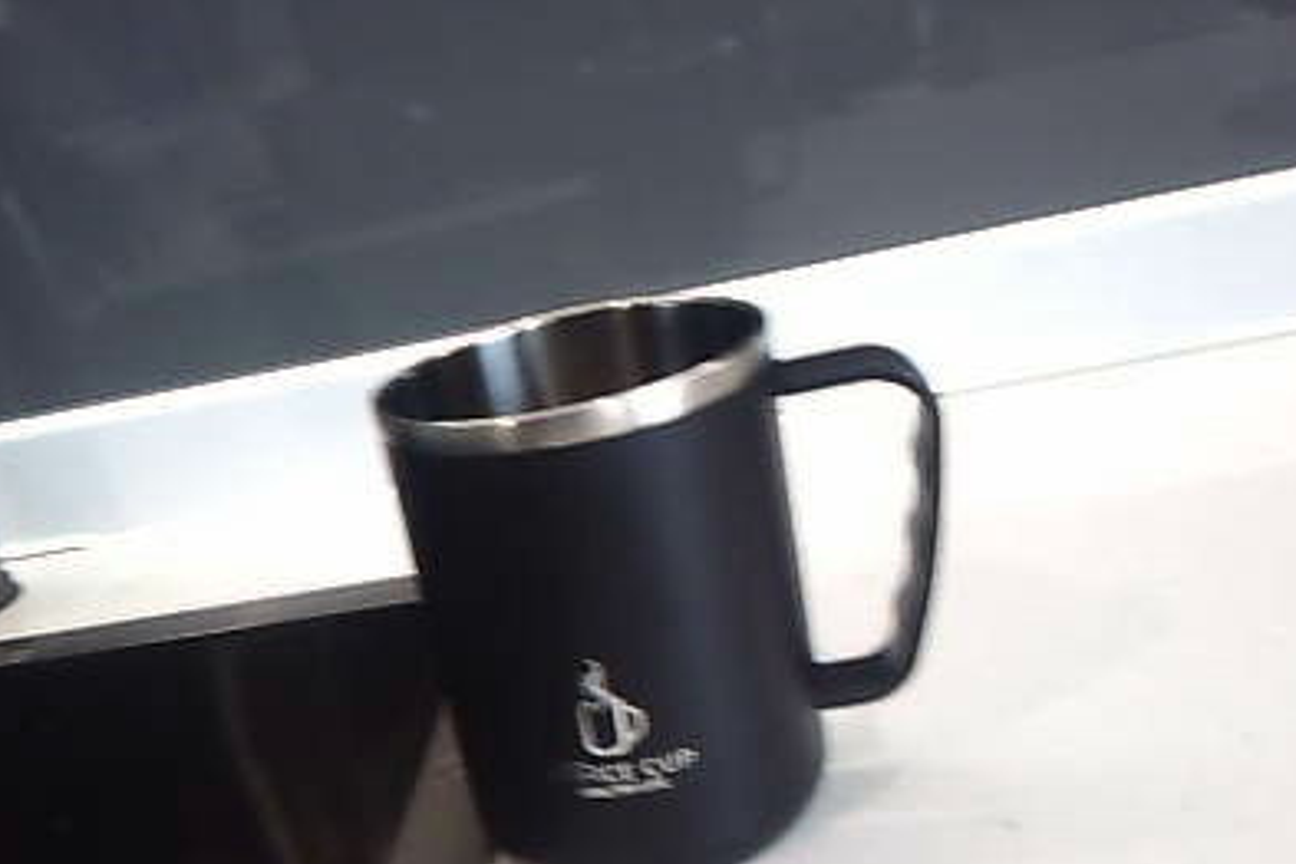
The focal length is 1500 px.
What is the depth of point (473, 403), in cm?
33.3
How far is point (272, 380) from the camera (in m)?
0.61
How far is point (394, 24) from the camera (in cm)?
56.3
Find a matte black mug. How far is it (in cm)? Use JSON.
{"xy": [585, 456], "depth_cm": 27.8}
